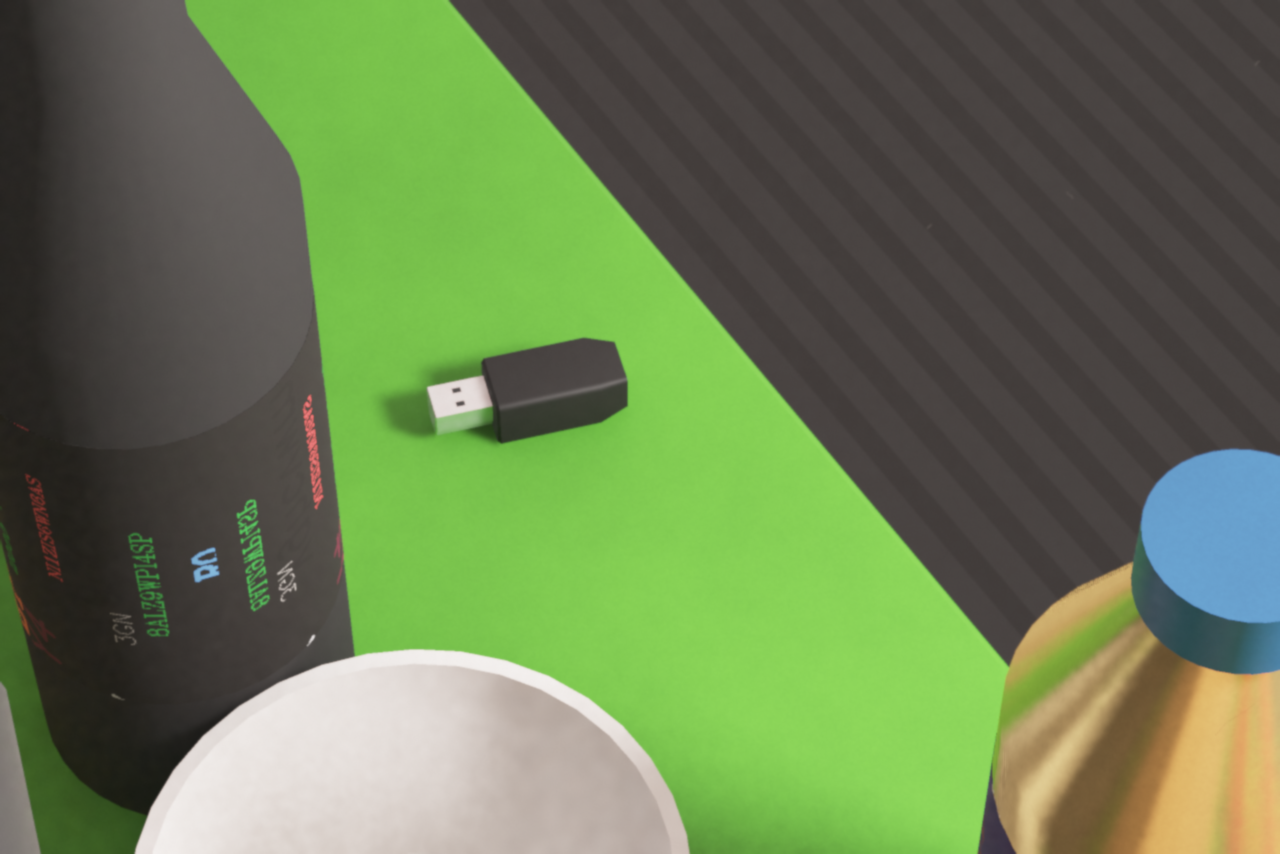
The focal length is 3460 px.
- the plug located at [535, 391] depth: 69.2 centimetres
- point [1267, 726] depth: 49.6 centimetres
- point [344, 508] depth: 69.0 centimetres
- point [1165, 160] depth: 175.7 centimetres
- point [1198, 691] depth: 49.4 centimetres
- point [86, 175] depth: 51.9 centimetres
